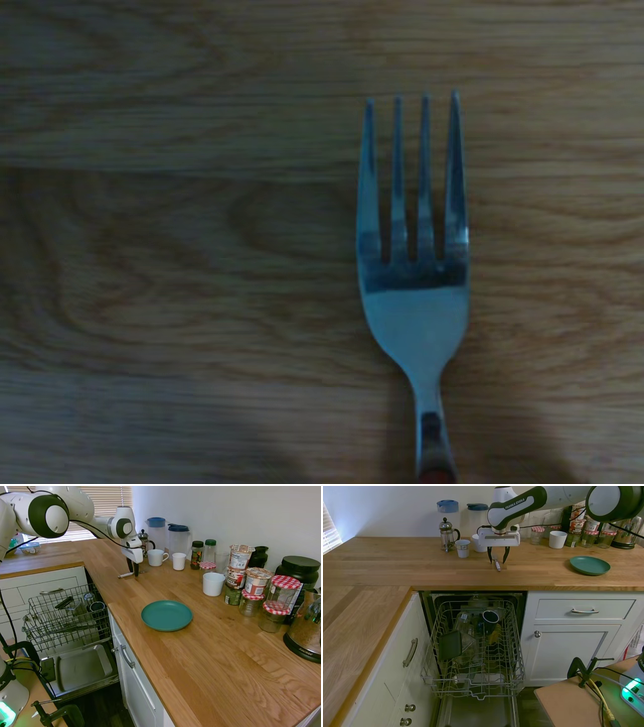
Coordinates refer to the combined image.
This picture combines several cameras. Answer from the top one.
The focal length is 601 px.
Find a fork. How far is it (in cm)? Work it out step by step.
Pixel: (414, 293)
Opposite edges: (360, 290), (469, 287)
Apparent span = √((469 − 360)² + (290 − 287)²) = 109 px
Actual span ≈ 2.7 cm
Distance from the camera = focal length × actual span ÷ apparent span = 601 × 2.7 ÷ 109 = 14.9 cm
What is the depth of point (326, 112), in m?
0.159
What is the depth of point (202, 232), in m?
0.156
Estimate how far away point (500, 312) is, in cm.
15.2
